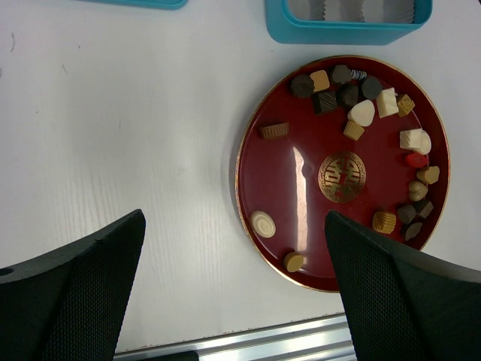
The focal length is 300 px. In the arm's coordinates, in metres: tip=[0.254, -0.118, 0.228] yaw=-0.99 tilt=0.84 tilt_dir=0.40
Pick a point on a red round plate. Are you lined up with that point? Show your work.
Red round plate: at (278, 169)
Where the gripper would land if it went straight down: (200, 188)
Gap right in the image ≈ 0.096 m
Gap up in the image ≈ 0.023 m
Image right, in the arm's axes = (cos(yaw), sin(yaw)) = (cos(-0.99), sin(-0.99)) = (0.549, -0.836)
Image up, in the arm's axes = (-sin(yaw), cos(yaw)) = (0.836, 0.549)
Move = gap right · image right + gap up · image up = 0.096 · (0.549, -0.836) + 0.023 · (0.836, 0.549) = (0.072, -0.068) m
Goal = tip + move = (0.254, -0.118) + (0.072, -0.068) = (0.326, -0.186) m
Length of the move = √(0.072² + (-0.068)²) = 0.099 m
Lined up (within 0.02 m)? 0.099 ≥ 0.02, so no
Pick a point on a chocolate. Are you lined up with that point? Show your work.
Chocolate: at (301, 84)
Where the gripper would land if it went straight down: (200, 188)
Gap right in the image ≈ 0.117 m
Gap up in the image ≈ 0.124 m
Image right, in the arm's axes = (cos(yaw), sin(yaw)) = (cos(-0.99), sin(-0.99)) = (0.549, -0.836)
Image up, in the arm's axes = (-sin(yaw), cos(yaw)) = (0.836, 0.549)
Move = gap right · image right + gap up · image up = 0.117 · (0.549, -0.836) + 0.124 · (0.836, 0.549) = (0.168, -0.030) m
Goal = tip + move = (0.254, -0.118) + (0.168, -0.030) = (0.422, -0.148) m
Length of the move = √(0.168² + (-0.030)²) = 0.171 m
Lined up (within 0.02 m)? 0.171 ≥ 0.02, so no
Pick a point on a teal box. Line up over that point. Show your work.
Teal box: at (286, 28)
Where the gripper would land if it went straight down: (200, 188)
Gap right in the image ≈ 0.092 m
Gap up in the image ≈ 0.180 m
Image right, in the arm's axes = (cos(yaw), sin(yaw)) = (cos(-0.99), sin(-0.99)) = (0.549, -0.836)
Image up, in the arm's axes = (-sin(yaw), cos(yaw)) = (0.836, 0.549)
Move = gap right · image right + gap up · image up = 0.092 · (0.549, -0.836) + 0.180 · (0.836, 0.549) = (0.201, 0.022) m
Goal = tip + move = (0.254, -0.118) + (0.201, 0.022) = (0.455, -0.096) m
Length of the move = √(0.201² + 0.022²) = 0.202 m
Lined up before the move (within 0.02 m)? 0.202 ≥ 0.02, so no
